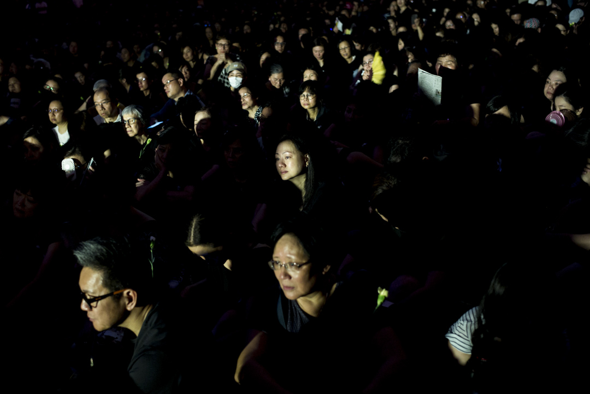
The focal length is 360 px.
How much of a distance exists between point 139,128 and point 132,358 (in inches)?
142

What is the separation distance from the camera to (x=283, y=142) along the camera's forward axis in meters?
3.19

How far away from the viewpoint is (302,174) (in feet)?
10.5

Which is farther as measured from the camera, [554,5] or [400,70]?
[554,5]

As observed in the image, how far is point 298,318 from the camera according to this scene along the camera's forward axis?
2004mm

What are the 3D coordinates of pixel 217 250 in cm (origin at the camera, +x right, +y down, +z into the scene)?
(-56, 39, 256)

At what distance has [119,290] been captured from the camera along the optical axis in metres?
1.84

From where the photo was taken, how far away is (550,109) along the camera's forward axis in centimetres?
432

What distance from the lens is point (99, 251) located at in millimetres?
1860

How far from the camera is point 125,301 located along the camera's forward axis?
184 centimetres

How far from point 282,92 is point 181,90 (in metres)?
1.62

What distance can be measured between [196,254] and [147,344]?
968mm

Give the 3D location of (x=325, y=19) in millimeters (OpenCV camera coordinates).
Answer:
(957, -5603, 11219)

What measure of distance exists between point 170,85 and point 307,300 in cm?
458

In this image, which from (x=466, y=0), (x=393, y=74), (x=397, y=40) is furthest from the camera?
(x=466, y=0)

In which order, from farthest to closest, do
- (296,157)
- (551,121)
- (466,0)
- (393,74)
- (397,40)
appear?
1. (466,0)
2. (397,40)
3. (393,74)
4. (551,121)
5. (296,157)

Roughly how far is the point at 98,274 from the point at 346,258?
1.55m

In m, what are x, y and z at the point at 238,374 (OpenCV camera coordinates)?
(-0.28, 0.89, 1.78)

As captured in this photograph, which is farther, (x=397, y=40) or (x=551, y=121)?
(x=397, y=40)

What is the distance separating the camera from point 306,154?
10.5ft

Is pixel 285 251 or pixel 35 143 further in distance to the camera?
pixel 35 143

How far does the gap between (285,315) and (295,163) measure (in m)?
1.47

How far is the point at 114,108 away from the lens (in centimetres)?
505
